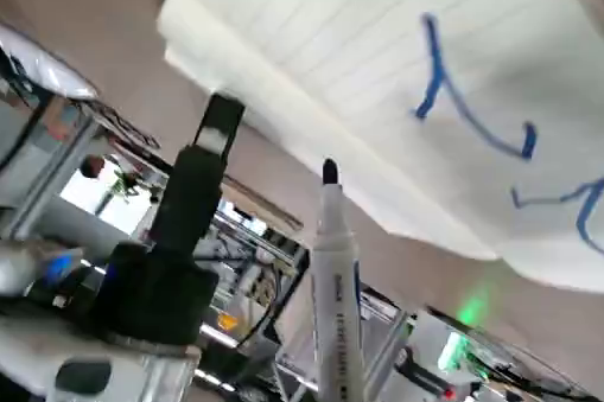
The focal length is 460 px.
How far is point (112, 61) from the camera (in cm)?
43.3
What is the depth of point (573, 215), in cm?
16.7
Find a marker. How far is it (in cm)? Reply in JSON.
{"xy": [335, 251], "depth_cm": 13.1}
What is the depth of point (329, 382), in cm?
13.7
